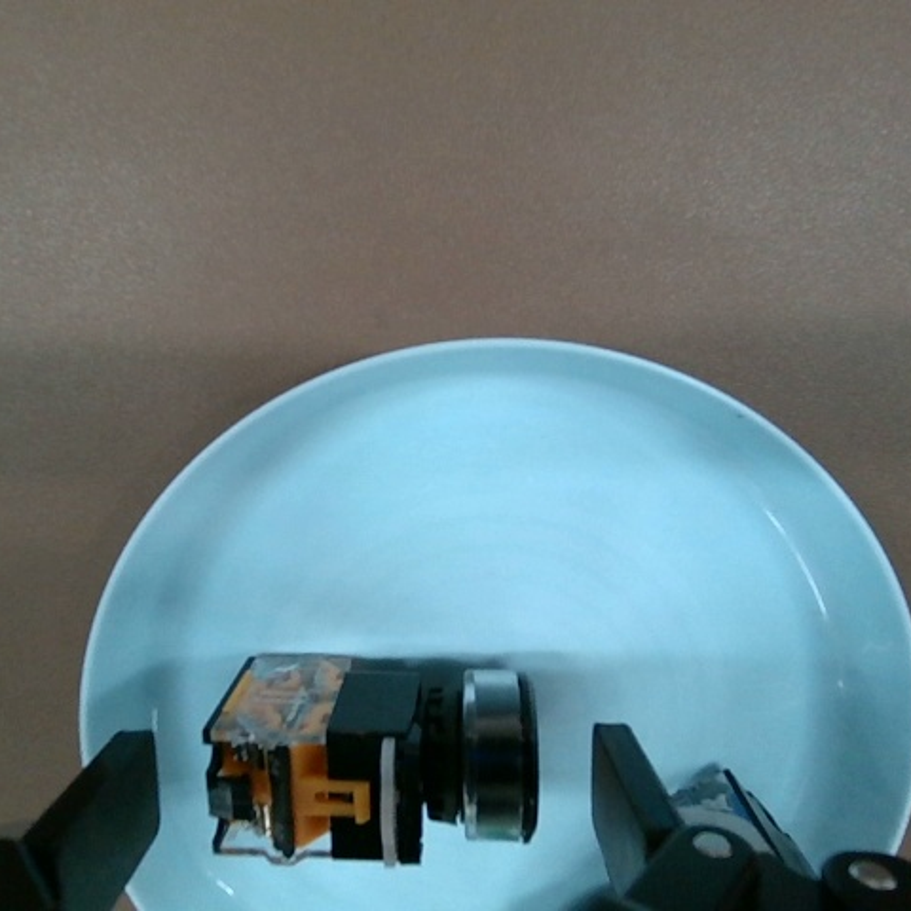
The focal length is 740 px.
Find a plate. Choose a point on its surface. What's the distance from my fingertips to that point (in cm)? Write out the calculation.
Where the fingertips would meet: at (379, 741), depth ≈ 16.4 cm
Plate: at (568, 513), depth ≈ 16.7 cm
Forward = object depth - fingertip depth = 16.7 - 16.4 = 0.3 cm
Right of the fingertips ≈ 4.3 cm
Down from the fingertips ≈ -5.1 cm
Straight-line distance = √(forward² + right² + down²) = √(0.3² + 4.3² + (-5.1)²) = 6.7 cm
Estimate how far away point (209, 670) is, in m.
0.178
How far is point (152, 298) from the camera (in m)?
0.162
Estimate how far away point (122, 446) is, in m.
0.170
